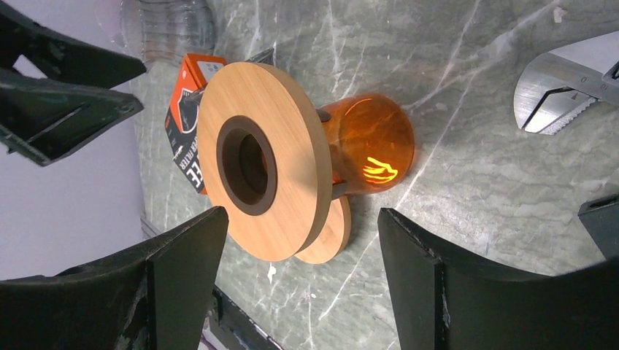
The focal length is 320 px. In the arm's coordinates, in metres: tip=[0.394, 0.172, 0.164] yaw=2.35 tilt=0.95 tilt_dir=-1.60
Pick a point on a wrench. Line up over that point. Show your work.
Wrench: pixel (562, 95)
Spot straight below the gripper: (318, 207)
Error right in the picture ≈ 0.073 m
Error up in the picture ≈ 0.054 m
Picture right, in the arm's axes = (cos(yaw), sin(yaw)) = (cos(2.35), sin(2.35)) = (-0.703, 0.711)
Picture up, in the arm's axes = (-sin(yaw), cos(yaw)) = (-0.711, -0.703)
Move = error right × picture right + error up × picture up = 0.073 × (-0.703, 0.711) + 0.054 × (-0.711, -0.703) = (-0.090, 0.014) m
Target = tip + move = (0.394, 0.172) + (-0.090, 0.014) = (0.304, 0.186) m
Length of the move = √((-0.090)² + 0.014²) = 0.091 m
Lined up before moving (within 0.02 m)? 0.091 ≥ 0.02, so no
